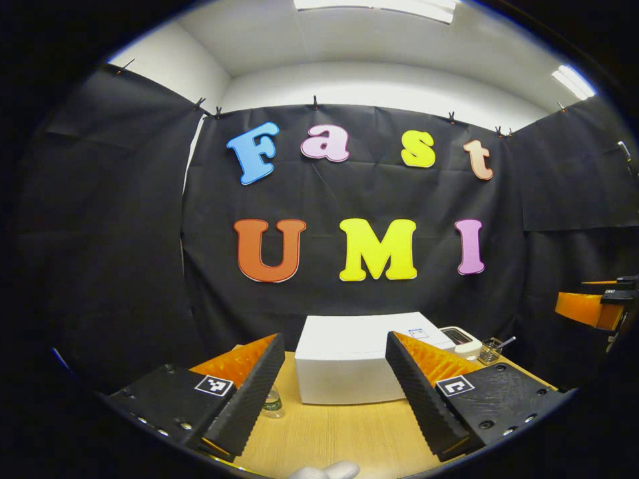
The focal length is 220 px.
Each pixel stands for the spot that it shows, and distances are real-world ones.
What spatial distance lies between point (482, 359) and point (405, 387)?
0.80m

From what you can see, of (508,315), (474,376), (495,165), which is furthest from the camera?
(495,165)

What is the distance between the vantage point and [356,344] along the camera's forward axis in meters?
0.45

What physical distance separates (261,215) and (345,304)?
0.55 metres

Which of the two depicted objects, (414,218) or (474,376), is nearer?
(474,376)

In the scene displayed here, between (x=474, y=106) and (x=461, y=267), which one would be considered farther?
(x=474, y=106)

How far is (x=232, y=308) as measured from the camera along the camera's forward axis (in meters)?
0.82

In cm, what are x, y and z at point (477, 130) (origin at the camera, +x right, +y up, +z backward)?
(94.2, 78.3, -86.6)

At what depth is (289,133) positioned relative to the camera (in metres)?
0.90

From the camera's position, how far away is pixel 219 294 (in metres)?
0.82

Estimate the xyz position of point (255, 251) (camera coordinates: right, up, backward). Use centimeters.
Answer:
(-26.6, -5.7, -85.7)

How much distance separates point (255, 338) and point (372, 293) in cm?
56.8

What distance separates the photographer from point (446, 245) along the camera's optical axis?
83.2cm

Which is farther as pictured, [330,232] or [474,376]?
[330,232]

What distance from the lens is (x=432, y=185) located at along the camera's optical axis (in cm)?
87.4

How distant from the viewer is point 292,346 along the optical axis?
32.37 inches

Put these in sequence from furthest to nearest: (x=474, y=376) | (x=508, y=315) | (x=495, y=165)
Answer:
(x=495, y=165)
(x=508, y=315)
(x=474, y=376)

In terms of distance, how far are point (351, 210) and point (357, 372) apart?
0.69 meters

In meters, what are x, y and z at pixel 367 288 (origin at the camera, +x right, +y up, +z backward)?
(0.200, -0.233, -0.851)

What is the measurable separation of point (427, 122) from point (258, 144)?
3.000 ft

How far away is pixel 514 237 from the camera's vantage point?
76.0cm

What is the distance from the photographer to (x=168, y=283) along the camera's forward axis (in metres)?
0.68

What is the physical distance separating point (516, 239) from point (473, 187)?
1.322ft
